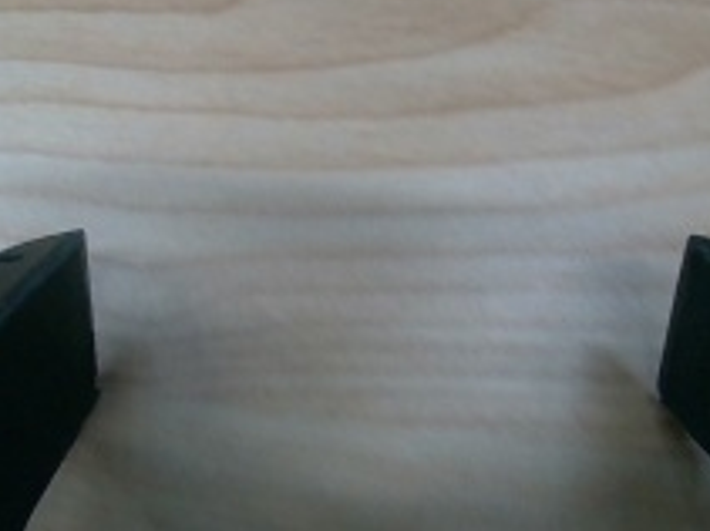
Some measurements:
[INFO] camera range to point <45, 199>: 11.2 cm
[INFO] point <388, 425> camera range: 10.1 cm
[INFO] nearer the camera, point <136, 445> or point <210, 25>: point <136, 445>
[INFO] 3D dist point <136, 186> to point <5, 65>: 3.6 cm
